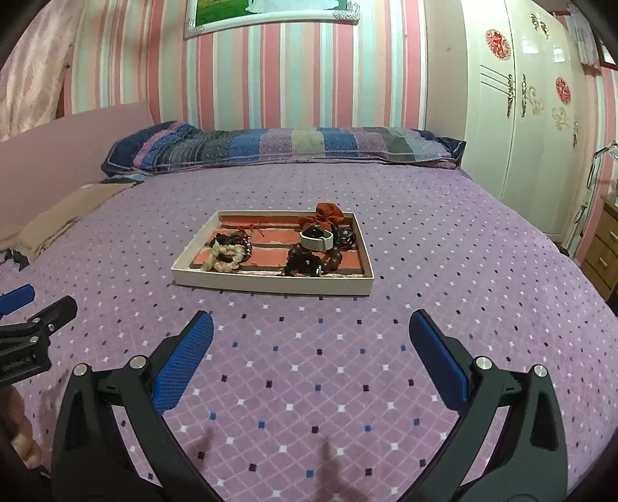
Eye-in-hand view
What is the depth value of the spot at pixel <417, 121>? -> approximately 61 in
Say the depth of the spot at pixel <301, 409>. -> approximately 8 in
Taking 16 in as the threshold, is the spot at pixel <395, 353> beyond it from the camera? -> nope
